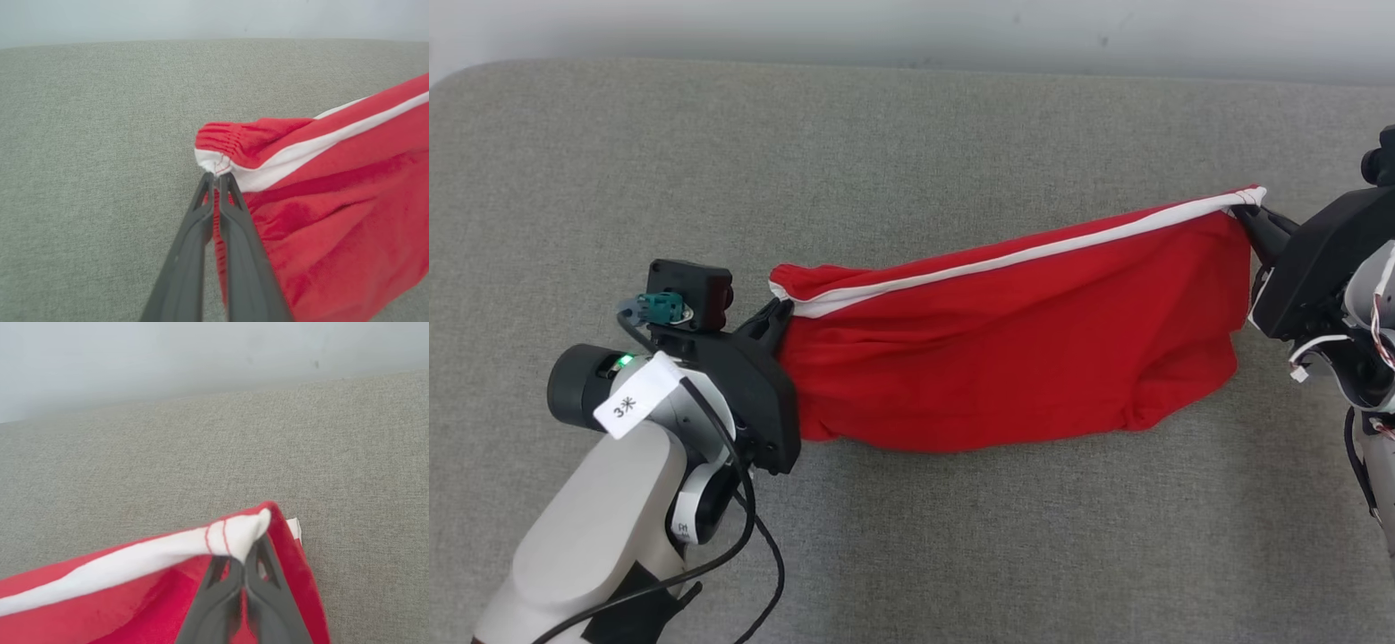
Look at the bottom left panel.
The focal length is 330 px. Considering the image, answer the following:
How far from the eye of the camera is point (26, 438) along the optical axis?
39.6cm

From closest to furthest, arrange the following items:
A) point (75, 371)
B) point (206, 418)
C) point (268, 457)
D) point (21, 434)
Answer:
point (268, 457), point (206, 418), point (21, 434), point (75, 371)

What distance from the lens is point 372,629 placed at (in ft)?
0.52

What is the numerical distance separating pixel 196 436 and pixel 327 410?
0.11 meters

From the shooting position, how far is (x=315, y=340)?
1.278ft

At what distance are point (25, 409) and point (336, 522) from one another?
0.66 meters

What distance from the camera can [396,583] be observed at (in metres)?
0.17

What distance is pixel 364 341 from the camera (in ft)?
1.23

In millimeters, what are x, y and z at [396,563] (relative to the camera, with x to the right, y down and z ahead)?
(101, 45, 171)

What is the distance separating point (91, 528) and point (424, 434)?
255 millimetres

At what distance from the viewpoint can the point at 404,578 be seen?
0.17 metres

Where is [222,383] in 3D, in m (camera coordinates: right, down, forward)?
(0.014, -0.143, 0.489)

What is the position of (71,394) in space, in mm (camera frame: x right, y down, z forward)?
(-239, -149, 598)

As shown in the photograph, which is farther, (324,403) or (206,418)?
(206,418)

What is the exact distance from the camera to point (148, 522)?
0.25 meters

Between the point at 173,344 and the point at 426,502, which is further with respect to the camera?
the point at 173,344

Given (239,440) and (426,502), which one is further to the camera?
(239,440)

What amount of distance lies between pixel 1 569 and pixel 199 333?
331 mm

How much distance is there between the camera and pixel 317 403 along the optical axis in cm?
26.6

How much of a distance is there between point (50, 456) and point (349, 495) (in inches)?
11.56

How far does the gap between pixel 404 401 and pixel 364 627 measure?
16.7cm

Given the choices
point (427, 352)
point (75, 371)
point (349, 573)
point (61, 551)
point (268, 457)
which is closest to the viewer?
point (349, 573)

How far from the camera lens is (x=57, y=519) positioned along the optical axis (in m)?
0.29
